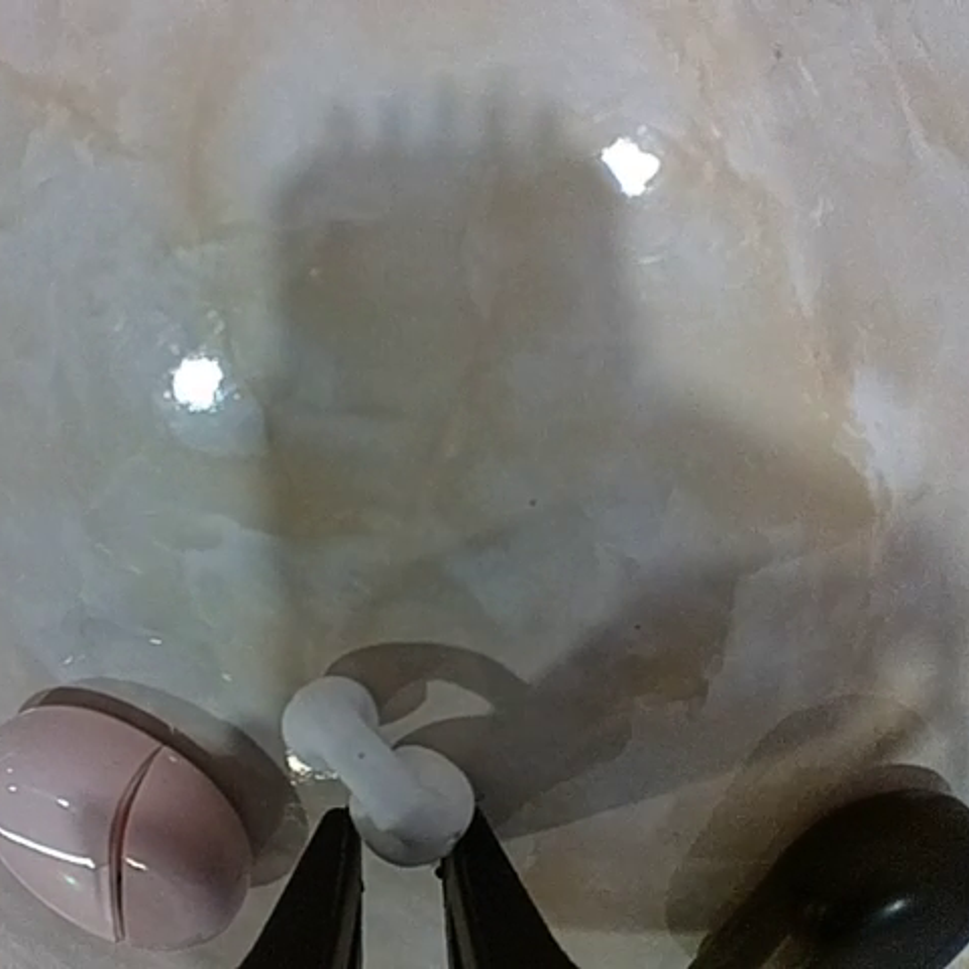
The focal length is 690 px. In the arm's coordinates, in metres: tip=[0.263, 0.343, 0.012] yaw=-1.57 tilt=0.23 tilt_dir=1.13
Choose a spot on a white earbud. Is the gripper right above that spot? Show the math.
White earbud: pixel (410, 796)
Where the gripper would land: (405, 820)
Error right in the picture ~ 0.004 m
Error up in the picture ~ 0.018 m
Picture right, in the arm's axes = (cos(yaw), sin(yaw)) = (cos(-1.57), sin(-1.57)) = (0.001, -1.000)
Picture up, in the arm's axes = (-sin(yaw), cos(yaw)) = (1.000, 0.001)
Move = error right * picture right + error up * picture up = 0.004 * (0.001, -1.000) + 0.018 * (1.000, 0.001) = (0.018, -0.004) m
Goal = tip + move = (0.263, 0.343) + (0.018, -0.004) = (0.281, 0.339) m
Distance to move = sqrt(0.018**2 + (-0.004)**2) = 0.018 m
Lined up (within 0.02 m)? 0.018 < 0.02, so yes
